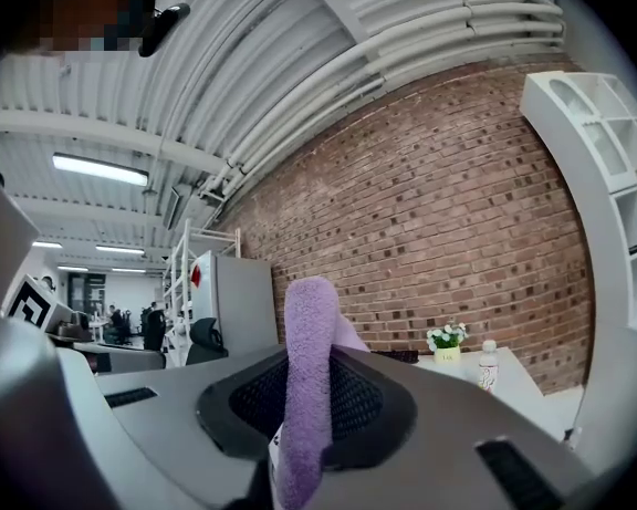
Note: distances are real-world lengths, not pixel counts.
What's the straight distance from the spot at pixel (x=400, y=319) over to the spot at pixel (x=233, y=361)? 97.1 centimeters.
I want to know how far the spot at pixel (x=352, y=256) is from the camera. 106.9 centimeters.
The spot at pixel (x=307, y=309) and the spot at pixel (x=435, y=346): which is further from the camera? The spot at pixel (x=435, y=346).
